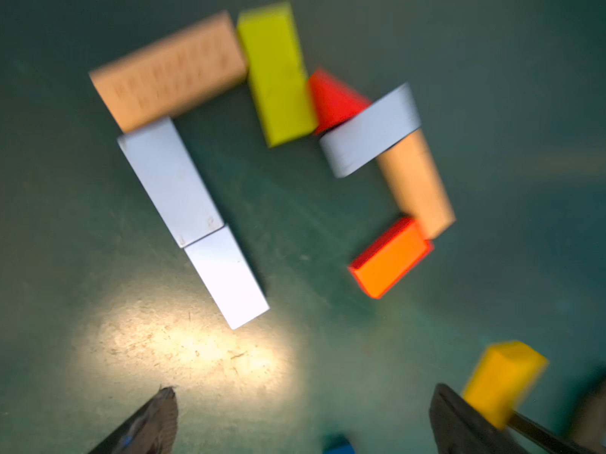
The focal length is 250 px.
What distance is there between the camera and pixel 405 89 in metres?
0.184

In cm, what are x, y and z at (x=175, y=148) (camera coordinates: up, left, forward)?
(4.0, 7.0, 14.1)

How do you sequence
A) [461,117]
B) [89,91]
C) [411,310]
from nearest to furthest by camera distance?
[89,91]
[461,117]
[411,310]

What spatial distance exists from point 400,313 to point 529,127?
0.190 meters

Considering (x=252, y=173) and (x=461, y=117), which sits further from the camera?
(x=461, y=117)

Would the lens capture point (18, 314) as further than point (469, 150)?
No

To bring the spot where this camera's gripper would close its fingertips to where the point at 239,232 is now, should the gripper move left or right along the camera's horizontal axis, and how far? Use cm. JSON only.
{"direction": "left", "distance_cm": 4.4}

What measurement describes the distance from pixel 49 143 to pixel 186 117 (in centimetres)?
7.0

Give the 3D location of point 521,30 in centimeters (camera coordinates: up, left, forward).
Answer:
(14.4, -17.1, 20.1)

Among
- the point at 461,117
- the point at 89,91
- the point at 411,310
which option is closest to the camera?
the point at 89,91

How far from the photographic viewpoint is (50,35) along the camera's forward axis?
0.130 m

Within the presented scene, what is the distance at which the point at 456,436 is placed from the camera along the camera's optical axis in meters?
0.074

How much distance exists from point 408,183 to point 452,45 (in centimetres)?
10.1

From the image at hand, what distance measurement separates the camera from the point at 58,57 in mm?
132

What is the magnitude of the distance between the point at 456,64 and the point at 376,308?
0.619ft

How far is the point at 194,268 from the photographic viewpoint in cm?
17.0

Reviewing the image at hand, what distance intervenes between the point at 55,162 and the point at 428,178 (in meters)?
0.231

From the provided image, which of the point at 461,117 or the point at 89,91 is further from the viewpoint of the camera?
the point at 461,117

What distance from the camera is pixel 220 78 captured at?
0.460 feet

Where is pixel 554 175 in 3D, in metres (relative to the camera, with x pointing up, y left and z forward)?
(0.046, -0.240, 0.241)

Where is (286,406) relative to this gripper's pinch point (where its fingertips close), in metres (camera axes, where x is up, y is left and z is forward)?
(-0.090, 0.015, 0.117)

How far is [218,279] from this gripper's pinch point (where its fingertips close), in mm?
89

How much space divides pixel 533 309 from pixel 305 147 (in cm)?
30.0

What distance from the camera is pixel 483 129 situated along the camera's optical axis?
20.9 cm

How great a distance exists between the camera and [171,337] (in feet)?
0.571

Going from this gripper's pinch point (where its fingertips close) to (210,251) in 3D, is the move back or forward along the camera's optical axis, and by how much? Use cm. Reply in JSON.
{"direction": "forward", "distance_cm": 6.2}

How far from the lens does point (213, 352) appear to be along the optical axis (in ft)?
0.604
